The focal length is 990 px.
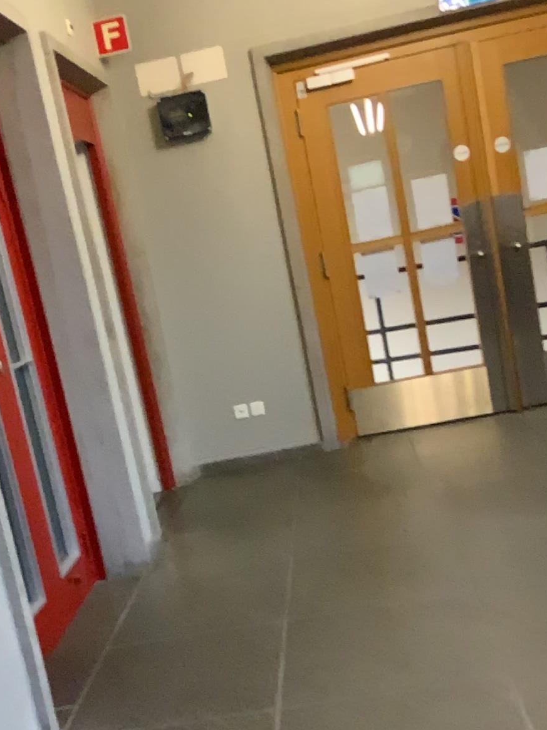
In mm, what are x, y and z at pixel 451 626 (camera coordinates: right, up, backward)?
(595, -876, -3312)

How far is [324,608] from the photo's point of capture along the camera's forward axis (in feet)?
12.2

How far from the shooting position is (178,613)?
12.9 feet

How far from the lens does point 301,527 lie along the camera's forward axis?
4.78 meters

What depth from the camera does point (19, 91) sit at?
13.7ft

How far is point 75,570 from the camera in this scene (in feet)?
13.8

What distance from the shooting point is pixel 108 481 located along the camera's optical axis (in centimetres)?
442

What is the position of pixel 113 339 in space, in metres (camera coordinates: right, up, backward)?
(-0.74, 0.11, -4.57)

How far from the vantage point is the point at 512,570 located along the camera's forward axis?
3706 millimetres

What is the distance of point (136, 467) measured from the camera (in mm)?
4634

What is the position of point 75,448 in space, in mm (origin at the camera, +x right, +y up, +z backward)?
(-866, -365, -4315)

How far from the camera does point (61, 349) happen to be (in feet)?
14.1
